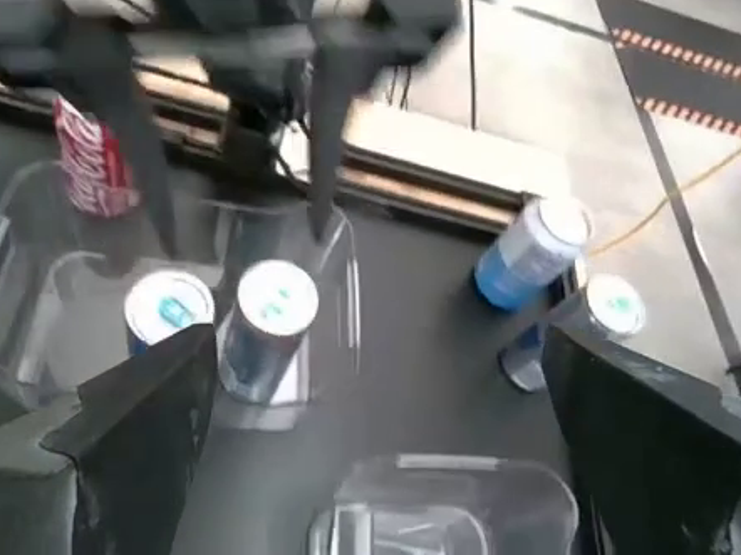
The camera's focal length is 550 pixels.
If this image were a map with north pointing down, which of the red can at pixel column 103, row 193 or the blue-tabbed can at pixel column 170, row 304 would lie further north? the blue-tabbed can
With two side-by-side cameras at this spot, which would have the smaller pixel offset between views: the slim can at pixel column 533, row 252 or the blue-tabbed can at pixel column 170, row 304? the slim can
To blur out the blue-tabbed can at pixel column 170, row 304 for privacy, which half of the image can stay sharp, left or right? right
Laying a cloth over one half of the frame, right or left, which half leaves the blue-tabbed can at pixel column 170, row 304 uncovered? right
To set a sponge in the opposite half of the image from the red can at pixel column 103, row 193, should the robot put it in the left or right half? right
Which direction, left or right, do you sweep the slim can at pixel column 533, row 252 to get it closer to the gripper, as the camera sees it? left
